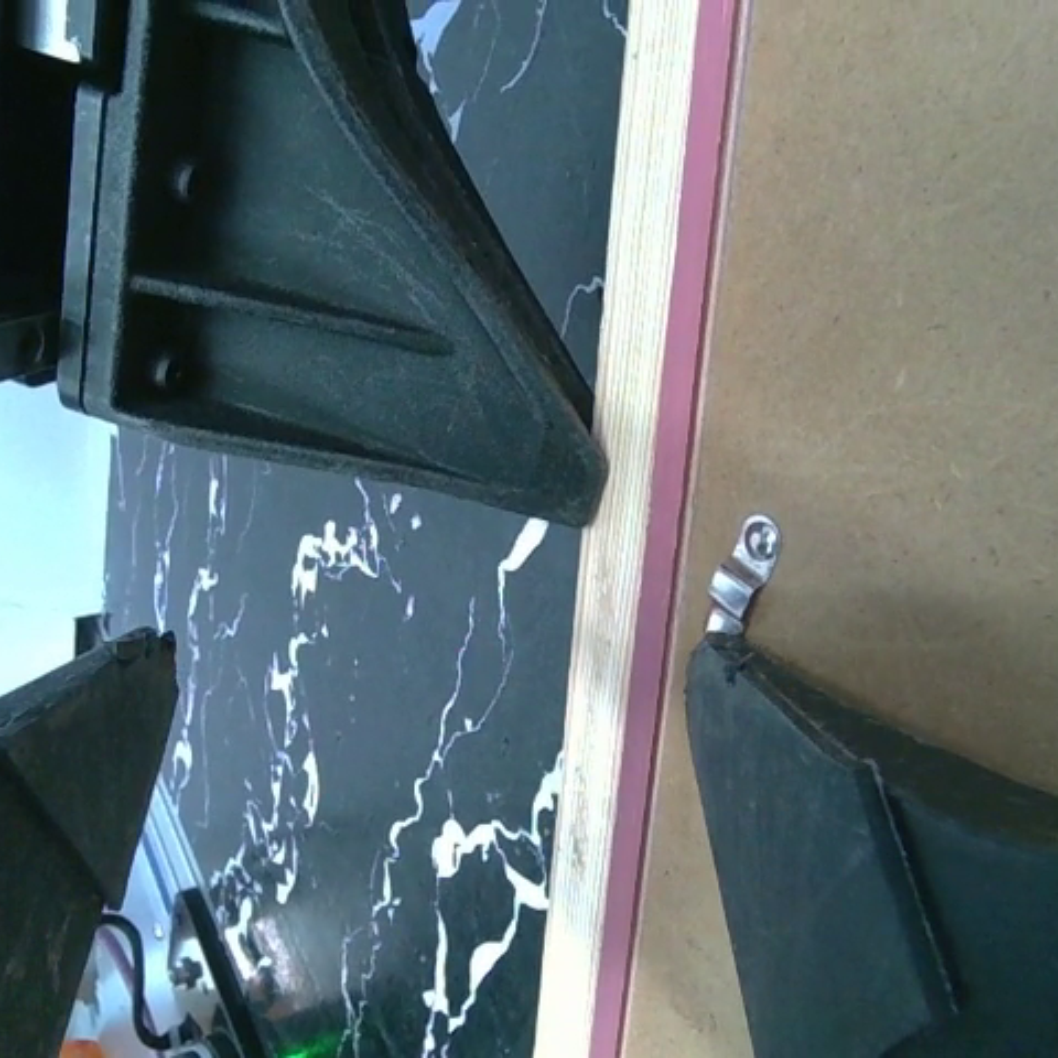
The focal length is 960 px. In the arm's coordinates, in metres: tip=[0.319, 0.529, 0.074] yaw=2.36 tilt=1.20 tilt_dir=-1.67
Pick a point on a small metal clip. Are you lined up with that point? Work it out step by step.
Small metal clip: pixel (741, 574)
Where the gripper would land if lowered vertically: (583, 633)
Gap right in the picture ≈ 0.028 m
Gap up in the picture ≈ 0.013 m
Picture right, in the arm's axes = (cos(yaw), sin(yaw)) = (cos(2.36), sin(2.36)) = (-0.710, 0.704)
Picture up, in the arm's axes = (-sin(yaw), cos(yaw)) = (-0.704, -0.710)
Move = gap right × picture right + gap up × picture up = 0.028 × (-0.710, 0.704) + 0.013 × (-0.704, -0.710) = (-0.029, 0.010) m
Goal = tip + move = (0.319, 0.529) + (-0.029, 0.010) = (0.290, 0.539) m
Length of the move = √((-0.029)² + 0.010²) = 0.031 m
Lined up (within 0.02 m)? 0.031 ≥ 0.02, so no
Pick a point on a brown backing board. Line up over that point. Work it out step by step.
Brown backing board: pixel (1052, 391)
Where the gripper would land if lowered vertically: (583, 633)
Gap right in the picture ≈ 0.073 m
Gap up in the picture ≈ 0.037 m
Picture right, in the arm's axes = (cos(yaw), sin(yaw)) = (cos(2.36), sin(2.36)) = (-0.710, 0.704)
Picture up, in the arm's axes = (-sin(yaw), cos(yaw)) = (-0.704, -0.710)
Move = gap right × picture right + gap up × picture up = 0.073 × (-0.710, 0.704) + 0.037 × (-0.704, -0.710) = (-0.078, 0.025) m
Goal = tip + move = (0.319, 0.529) + (-0.078, 0.025) = (0.241, 0.554) m
Length of the move = √((-0.078)² + 0.025²) = 0.082 m
Lined up already (within 0.02 m)? 0.082 ≥ 0.02, so no
